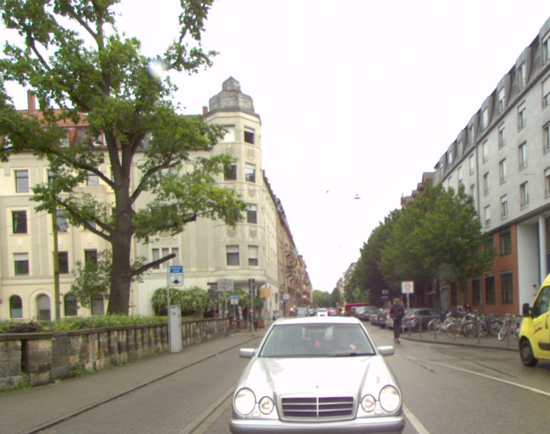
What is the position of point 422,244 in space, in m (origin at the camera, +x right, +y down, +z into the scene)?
(11.26, 2.06, 34.39)

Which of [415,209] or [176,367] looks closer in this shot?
[176,367]

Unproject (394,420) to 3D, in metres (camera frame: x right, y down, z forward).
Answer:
(1.15, 1.91, 4.07)

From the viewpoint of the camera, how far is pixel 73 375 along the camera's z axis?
10877 millimetres

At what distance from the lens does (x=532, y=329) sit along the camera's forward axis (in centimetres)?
1052

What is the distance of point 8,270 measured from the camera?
43446 millimetres

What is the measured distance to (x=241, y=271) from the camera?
40454 millimetres

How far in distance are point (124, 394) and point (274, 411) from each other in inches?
248

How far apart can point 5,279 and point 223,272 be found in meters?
18.9

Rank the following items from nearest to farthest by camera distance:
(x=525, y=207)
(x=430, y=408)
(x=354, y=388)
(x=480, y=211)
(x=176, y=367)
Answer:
(x=354, y=388)
(x=430, y=408)
(x=176, y=367)
(x=525, y=207)
(x=480, y=211)

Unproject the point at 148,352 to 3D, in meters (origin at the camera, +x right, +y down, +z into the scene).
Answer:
(-4.07, 4.49, 15.47)

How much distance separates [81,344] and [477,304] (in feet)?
123

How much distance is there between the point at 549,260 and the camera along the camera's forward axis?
29.1m

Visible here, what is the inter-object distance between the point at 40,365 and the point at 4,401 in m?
1.01

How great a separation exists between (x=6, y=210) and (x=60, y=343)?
1499 inches

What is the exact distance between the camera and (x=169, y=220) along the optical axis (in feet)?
87.2

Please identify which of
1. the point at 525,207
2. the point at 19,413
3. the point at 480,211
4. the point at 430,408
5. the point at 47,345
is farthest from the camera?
the point at 480,211

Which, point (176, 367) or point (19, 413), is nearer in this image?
point (19, 413)

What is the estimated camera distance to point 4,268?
43.5 m

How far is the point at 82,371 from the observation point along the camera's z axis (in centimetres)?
1129

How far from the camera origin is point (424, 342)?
1988 centimetres

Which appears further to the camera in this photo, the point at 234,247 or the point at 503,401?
the point at 234,247

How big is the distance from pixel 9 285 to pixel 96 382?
37.2m
